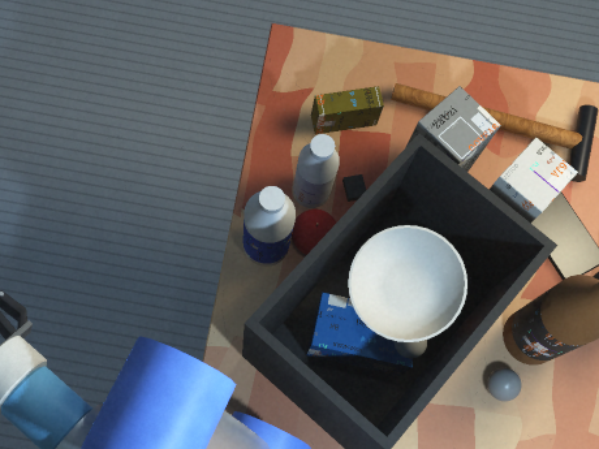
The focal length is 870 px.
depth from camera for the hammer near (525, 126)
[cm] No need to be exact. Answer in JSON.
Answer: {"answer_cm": 124}
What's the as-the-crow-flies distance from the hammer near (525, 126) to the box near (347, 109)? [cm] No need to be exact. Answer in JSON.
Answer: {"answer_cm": 26}
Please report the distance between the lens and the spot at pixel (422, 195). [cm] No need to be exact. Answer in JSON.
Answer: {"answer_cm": 111}
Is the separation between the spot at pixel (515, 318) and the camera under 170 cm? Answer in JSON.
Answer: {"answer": true}
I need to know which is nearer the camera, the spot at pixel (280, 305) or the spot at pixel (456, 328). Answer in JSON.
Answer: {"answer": "spot at pixel (280, 305)"}
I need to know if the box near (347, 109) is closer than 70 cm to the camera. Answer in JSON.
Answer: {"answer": false}
